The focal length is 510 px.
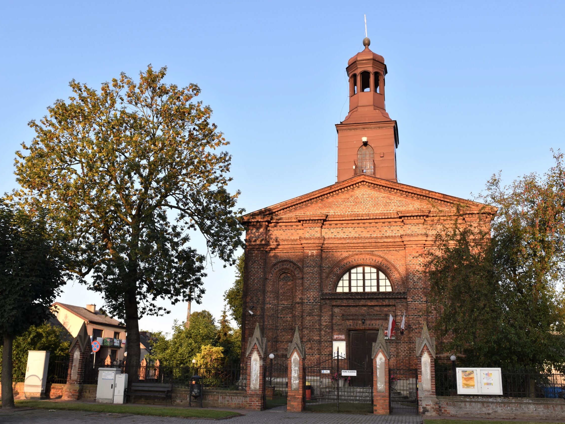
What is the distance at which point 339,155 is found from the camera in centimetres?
3100

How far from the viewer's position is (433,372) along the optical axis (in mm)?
16700

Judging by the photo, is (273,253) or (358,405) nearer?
(358,405)

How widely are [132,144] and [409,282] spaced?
46.4 ft

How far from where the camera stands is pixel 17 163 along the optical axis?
21064mm

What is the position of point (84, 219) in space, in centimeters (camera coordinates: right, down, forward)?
(-813, 31, 2097)

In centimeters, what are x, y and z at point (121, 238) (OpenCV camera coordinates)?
(-655, 108, 2081)

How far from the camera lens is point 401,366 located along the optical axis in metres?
23.2

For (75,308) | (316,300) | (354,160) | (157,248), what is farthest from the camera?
(75,308)

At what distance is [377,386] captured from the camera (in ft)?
56.4

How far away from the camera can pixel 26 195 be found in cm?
2078

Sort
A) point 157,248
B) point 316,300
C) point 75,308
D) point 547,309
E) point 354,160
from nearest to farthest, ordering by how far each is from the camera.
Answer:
point 547,309
point 157,248
point 316,300
point 354,160
point 75,308

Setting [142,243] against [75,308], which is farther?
[75,308]

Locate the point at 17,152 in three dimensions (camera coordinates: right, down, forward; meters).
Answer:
(-10.99, -2.47, 21.25)

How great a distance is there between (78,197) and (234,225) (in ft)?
22.9

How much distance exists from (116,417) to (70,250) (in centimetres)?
742

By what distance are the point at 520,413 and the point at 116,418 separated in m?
12.3

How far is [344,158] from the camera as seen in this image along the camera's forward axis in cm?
3083

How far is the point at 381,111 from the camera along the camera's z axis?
103 ft

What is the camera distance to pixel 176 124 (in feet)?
74.9

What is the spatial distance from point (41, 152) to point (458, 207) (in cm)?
1730

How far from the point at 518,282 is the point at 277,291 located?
11976 mm

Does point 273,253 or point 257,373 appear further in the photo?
point 273,253
